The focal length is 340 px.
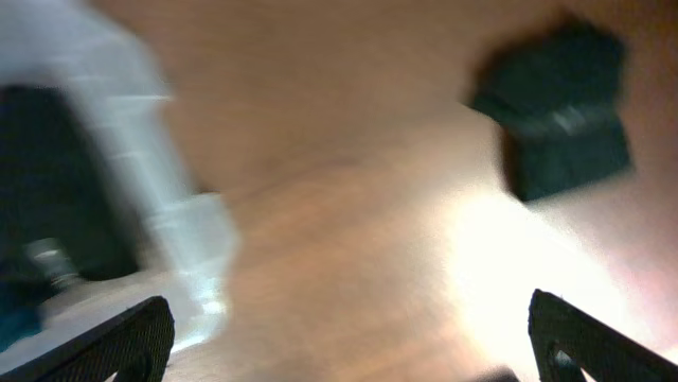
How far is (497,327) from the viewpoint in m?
0.406

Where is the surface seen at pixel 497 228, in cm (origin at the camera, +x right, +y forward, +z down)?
(17.9, 38.0, 4.3)

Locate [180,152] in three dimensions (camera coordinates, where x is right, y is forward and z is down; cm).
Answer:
(-16.0, 35.2, -3.8)

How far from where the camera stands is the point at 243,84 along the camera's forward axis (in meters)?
0.340

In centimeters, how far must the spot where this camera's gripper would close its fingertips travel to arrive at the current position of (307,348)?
34.7

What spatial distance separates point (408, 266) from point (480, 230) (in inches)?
3.50

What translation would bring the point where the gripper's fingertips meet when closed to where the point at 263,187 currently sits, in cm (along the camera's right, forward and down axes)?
(-7.6, 26.8, -3.7)

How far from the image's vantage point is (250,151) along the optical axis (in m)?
0.354

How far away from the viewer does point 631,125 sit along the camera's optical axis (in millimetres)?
361

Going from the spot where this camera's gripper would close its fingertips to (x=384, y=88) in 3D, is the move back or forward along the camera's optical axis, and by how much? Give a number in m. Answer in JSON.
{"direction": "forward", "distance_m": 0.250}

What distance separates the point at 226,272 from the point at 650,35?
1.655 feet

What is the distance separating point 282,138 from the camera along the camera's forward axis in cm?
35.2

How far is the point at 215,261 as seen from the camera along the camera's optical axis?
0.377m

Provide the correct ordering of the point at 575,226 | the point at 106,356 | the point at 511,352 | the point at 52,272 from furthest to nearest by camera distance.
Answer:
the point at 511,352, the point at 575,226, the point at 52,272, the point at 106,356

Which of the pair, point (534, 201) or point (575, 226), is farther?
point (575, 226)

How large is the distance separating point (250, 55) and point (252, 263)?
21.7 cm

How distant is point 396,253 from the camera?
382 mm

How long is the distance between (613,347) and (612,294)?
0.445 meters

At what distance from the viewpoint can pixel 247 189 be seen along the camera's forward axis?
362 mm

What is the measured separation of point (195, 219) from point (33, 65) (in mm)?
210

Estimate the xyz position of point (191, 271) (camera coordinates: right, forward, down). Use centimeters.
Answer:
(-16.0, 37.8, 9.0)

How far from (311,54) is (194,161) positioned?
0.162 meters

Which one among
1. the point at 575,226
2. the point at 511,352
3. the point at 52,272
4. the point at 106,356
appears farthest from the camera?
the point at 511,352

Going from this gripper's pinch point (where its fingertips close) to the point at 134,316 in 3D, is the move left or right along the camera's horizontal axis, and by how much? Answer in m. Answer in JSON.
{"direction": "left", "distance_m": 0.047}

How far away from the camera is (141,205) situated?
1.180 feet

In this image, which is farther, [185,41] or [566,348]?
[185,41]
